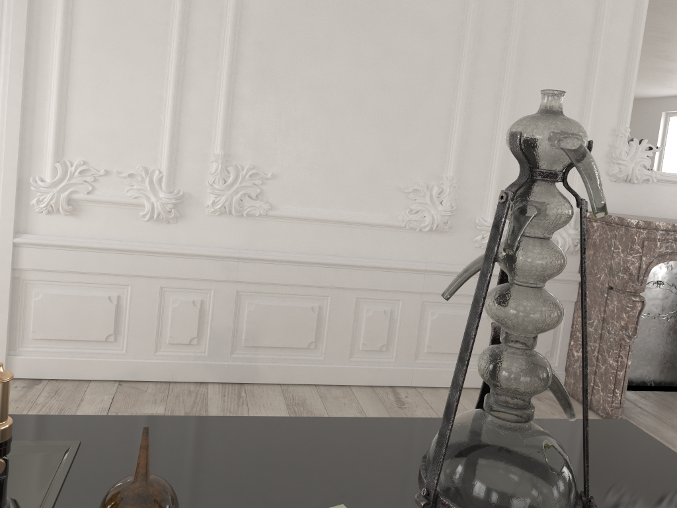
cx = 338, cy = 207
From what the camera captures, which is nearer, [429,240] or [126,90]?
[126,90]

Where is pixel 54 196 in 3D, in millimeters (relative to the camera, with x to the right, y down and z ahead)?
(-1527, -60, 3142)

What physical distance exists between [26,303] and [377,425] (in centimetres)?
271

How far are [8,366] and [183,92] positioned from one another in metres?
1.78

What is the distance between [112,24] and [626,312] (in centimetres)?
337

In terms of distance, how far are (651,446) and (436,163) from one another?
2530mm

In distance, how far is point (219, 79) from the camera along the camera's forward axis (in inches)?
130

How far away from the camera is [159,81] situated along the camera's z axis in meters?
3.24

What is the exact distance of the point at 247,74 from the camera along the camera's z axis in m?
3.34

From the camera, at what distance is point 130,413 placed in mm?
2984

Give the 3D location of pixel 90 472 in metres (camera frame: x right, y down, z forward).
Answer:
(-0.39, 0.42, 0.92)

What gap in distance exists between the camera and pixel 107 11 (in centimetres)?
314

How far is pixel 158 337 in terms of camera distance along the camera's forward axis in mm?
3385

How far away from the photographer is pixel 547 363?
0.80 m

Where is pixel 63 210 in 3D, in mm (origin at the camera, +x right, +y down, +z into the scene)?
(-1491, 19, 3164)

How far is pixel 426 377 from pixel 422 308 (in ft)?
1.48

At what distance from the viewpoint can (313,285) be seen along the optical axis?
3.53 metres

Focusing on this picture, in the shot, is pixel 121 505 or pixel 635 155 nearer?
pixel 121 505

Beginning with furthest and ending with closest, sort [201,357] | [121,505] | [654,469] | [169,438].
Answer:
[201,357] > [654,469] > [169,438] > [121,505]

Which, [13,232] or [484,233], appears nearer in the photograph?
[13,232]

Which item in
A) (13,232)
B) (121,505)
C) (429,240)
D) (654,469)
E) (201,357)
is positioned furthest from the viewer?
(429,240)

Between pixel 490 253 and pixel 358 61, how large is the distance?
2848 millimetres

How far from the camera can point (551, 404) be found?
373 centimetres
